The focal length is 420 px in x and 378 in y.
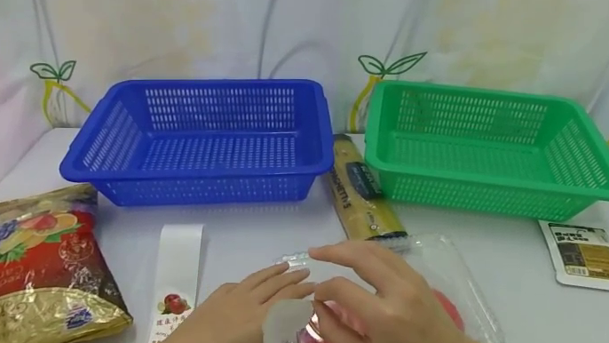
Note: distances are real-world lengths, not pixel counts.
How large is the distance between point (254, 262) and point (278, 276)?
0.535ft

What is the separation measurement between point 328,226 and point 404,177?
131mm

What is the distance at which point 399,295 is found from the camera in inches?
10.74

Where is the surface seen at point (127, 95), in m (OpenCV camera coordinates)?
(-0.281, -0.136, 0.684)

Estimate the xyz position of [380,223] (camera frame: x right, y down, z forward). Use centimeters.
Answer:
(10.0, 7.6, 54.6)

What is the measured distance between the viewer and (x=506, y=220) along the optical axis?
0.578 meters

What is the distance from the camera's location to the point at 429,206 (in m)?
0.608

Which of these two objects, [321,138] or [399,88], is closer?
[321,138]

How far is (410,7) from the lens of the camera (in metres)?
0.618

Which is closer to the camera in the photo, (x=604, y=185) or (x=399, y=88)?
(x=604, y=185)

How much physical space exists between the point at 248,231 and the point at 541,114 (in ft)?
1.688

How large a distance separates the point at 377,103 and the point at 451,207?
0.670 feet

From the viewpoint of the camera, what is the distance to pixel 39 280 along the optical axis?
470mm

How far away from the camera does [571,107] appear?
643mm

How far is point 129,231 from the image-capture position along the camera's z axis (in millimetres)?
585

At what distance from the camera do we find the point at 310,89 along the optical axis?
2.259ft

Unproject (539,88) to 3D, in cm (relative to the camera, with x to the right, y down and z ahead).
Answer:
(39.4, -15.4, 67.1)

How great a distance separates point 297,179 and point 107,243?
0.867ft

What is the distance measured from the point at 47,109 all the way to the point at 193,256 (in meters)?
0.483

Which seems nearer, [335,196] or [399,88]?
[335,196]

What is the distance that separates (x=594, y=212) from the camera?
1.911ft
